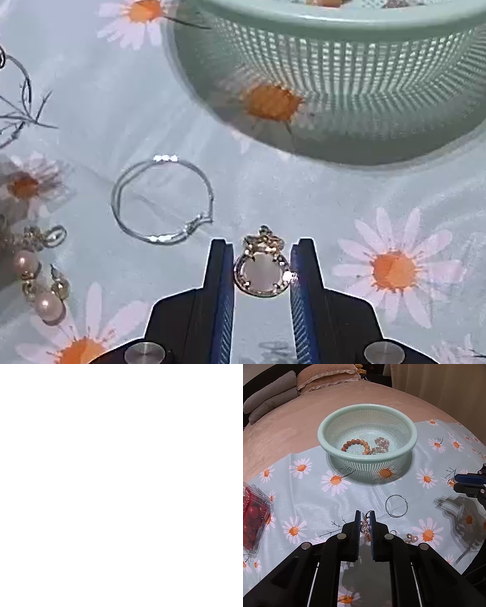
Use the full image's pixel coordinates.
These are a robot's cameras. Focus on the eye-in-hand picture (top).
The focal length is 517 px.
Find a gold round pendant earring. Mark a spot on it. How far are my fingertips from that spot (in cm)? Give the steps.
Where the fingertips would meet: pixel (256, 272), depth ≈ 12.9 cm
Gold round pendant earring: pixel (264, 270), depth ≈ 11.9 cm
Ahead = object depth - fingertip depth = 11.9 - 12.9 = -1.0 cm
Right of the fingertips ≈ 0.2 cm
Down from the fingertips ≈ -0.3 cm
Total distance = sqrt(ahead^2 + right^2 + down^2) = sqrt((-1.0)^2 + 0.2^2 + (-0.3)^2) = 1.1 cm
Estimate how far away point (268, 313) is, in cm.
19.2
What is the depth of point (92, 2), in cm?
31.6
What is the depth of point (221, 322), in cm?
8.8
